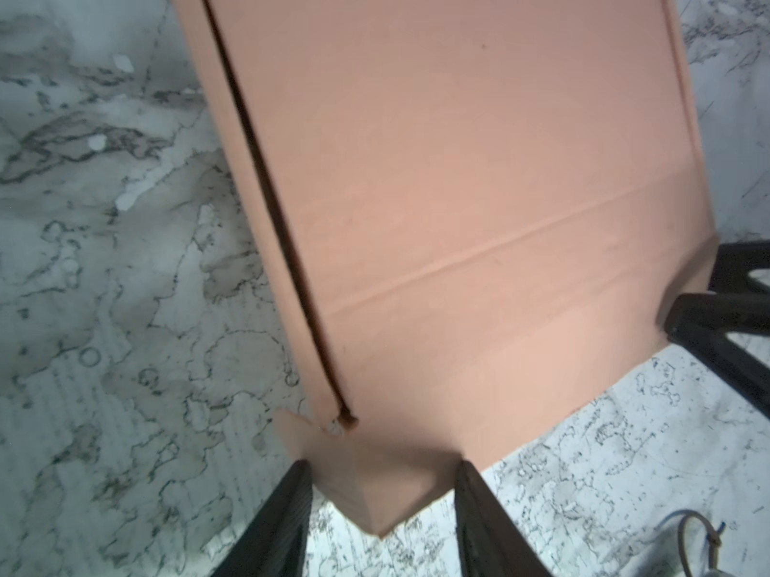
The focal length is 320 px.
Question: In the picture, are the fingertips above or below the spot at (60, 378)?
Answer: below

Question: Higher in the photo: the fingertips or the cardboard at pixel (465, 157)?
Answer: the cardboard at pixel (465, 157)

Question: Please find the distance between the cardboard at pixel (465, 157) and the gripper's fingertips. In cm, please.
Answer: 8.6 cm

